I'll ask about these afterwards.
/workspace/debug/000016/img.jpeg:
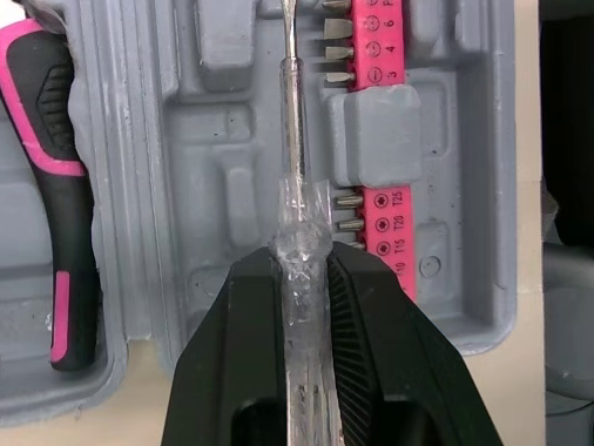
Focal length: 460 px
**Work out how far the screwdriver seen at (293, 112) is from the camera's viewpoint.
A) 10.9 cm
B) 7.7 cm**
A

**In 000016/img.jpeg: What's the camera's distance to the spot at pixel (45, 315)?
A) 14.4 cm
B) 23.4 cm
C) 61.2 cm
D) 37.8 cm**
A

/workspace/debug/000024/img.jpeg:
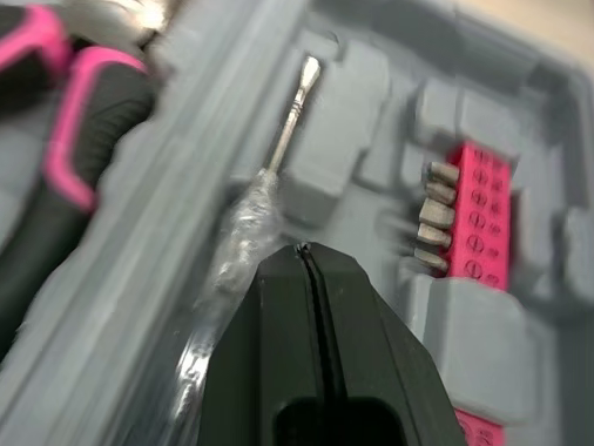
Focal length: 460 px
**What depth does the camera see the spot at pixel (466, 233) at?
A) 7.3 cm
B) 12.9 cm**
B

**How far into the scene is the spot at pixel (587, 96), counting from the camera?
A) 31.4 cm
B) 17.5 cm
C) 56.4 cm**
B

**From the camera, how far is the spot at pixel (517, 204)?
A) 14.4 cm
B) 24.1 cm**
A

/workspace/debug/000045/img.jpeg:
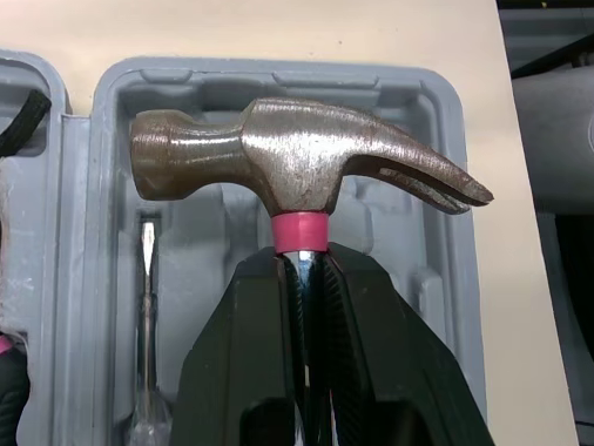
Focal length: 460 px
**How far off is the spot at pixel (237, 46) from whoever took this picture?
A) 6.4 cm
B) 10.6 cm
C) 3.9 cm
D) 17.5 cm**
D

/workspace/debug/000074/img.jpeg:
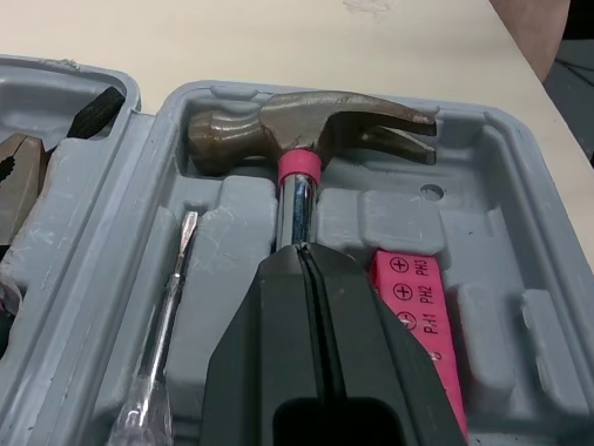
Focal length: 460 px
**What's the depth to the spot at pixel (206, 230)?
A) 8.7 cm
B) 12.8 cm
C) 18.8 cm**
B

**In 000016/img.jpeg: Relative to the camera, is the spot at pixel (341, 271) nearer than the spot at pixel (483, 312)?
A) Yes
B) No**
A

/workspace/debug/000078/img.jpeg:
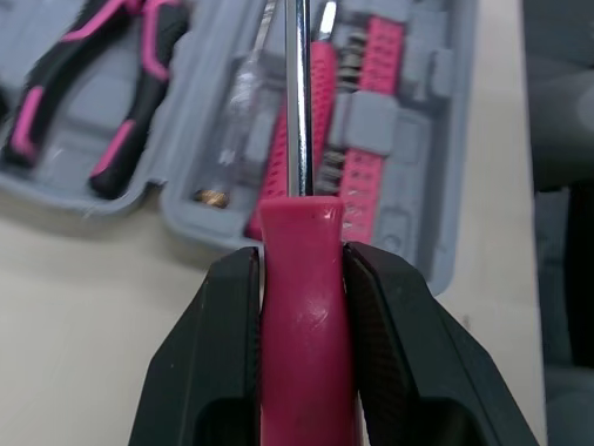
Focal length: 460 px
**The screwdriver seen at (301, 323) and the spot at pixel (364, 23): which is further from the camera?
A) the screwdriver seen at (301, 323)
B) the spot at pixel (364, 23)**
B

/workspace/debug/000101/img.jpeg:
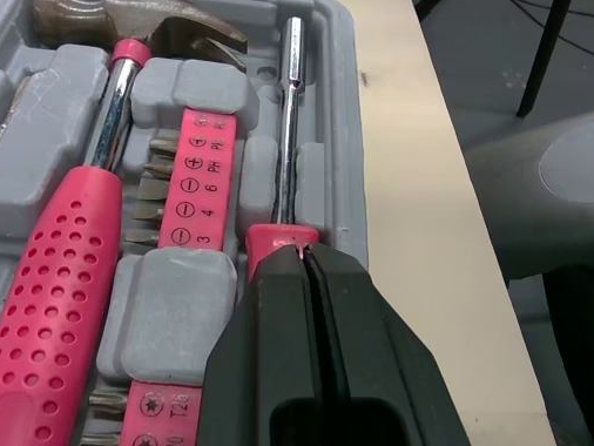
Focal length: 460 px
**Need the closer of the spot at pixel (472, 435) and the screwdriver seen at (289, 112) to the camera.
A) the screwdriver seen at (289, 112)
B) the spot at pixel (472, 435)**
B

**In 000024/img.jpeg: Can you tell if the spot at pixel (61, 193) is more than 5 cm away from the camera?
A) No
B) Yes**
B

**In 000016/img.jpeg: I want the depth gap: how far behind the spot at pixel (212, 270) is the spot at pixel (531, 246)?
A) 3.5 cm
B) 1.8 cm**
A

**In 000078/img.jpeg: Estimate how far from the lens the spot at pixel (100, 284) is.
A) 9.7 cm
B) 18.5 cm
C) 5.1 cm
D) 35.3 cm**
B

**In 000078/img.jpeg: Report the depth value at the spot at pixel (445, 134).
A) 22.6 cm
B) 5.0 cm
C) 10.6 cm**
A

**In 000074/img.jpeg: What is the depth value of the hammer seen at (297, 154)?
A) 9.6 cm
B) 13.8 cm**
B

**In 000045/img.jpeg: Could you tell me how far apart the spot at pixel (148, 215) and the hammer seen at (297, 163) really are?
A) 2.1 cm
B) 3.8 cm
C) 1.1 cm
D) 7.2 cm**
D

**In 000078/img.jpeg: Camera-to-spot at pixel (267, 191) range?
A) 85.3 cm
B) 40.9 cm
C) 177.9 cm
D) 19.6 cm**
D

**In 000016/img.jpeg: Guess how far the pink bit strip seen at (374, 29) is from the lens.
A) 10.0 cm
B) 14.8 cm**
B

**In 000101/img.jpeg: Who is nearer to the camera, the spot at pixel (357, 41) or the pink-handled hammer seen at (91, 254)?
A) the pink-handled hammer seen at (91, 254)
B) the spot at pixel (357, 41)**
A

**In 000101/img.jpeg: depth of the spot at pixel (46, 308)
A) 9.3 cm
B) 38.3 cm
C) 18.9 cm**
A

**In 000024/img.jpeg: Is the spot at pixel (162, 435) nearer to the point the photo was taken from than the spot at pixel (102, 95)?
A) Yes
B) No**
A

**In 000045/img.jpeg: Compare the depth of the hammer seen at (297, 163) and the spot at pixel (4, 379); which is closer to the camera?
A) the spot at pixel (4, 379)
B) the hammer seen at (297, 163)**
B

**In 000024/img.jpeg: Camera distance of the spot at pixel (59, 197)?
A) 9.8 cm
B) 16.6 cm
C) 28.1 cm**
A

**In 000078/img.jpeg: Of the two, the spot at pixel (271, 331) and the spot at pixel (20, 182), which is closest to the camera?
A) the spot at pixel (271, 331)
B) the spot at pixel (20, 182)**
A

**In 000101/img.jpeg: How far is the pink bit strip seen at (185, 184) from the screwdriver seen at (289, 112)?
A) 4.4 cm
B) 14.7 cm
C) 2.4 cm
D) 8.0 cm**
A

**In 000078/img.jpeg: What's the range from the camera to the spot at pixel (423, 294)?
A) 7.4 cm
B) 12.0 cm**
A

